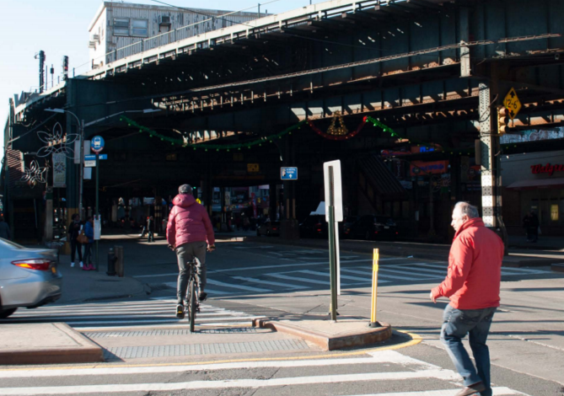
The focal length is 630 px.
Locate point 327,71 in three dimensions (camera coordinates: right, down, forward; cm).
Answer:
(205, -572, 2854)

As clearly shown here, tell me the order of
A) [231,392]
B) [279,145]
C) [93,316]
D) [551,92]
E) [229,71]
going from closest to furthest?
[231,392] → [93,316] → [551,92] → [229,71] → [279,145]

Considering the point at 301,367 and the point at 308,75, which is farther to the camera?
the point at 308,75

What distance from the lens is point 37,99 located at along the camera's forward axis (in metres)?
43.2

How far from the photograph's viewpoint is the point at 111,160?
45491 mm

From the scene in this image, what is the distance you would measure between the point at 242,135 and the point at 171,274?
68.7 feet

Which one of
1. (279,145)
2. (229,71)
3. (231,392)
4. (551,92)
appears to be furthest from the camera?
(279,145)

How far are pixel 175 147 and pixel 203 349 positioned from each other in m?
39.0

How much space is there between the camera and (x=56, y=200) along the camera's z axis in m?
62.0

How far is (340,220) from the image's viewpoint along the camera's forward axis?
941 cm

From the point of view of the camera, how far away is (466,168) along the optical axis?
151 feet

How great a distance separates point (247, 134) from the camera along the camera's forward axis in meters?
40.5

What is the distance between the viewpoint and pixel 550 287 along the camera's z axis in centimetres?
1577

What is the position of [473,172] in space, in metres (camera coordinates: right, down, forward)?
(14.51, -1.95, 47.88)

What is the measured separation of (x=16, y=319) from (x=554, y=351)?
837cm

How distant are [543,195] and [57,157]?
3158 centimetres

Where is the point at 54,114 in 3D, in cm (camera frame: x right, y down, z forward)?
(-1514, -558, 4229)

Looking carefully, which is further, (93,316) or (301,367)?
(93,316)

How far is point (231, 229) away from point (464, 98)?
38846 millimetres

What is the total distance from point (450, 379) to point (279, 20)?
79.3 ft

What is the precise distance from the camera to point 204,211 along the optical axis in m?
9.20

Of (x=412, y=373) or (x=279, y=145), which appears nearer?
(x=412, y=373)

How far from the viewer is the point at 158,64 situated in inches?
1313
